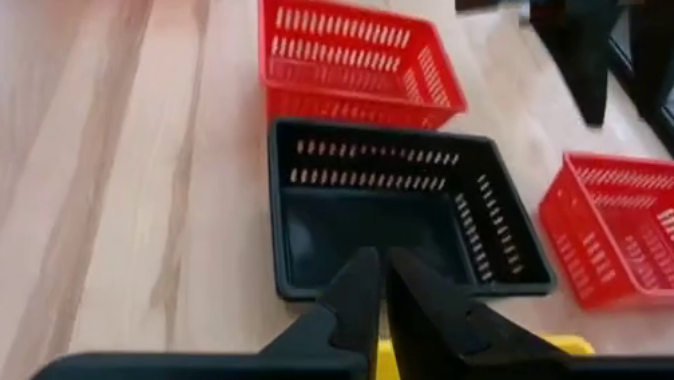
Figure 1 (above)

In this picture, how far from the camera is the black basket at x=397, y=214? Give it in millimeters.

304

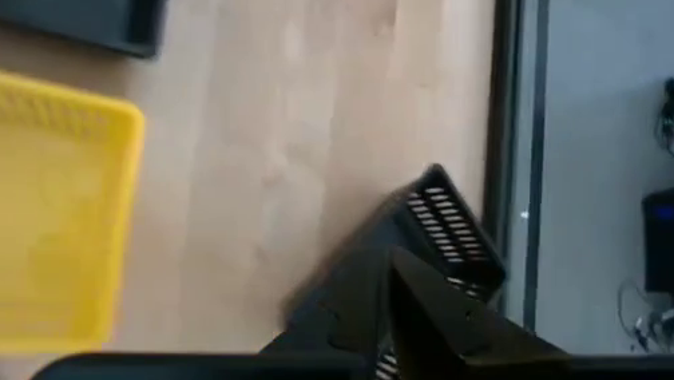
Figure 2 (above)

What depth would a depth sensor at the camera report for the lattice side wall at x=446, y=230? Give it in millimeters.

332

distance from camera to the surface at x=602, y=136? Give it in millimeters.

1923

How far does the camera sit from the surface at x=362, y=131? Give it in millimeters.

333

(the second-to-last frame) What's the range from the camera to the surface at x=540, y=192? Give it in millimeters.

365

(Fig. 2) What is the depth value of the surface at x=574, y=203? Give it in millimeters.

1803

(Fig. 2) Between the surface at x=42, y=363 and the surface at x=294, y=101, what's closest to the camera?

surface at x=42, y=363

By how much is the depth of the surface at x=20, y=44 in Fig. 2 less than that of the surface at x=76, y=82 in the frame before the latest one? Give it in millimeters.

69

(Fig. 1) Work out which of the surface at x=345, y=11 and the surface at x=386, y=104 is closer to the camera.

surface at x=386, y=104

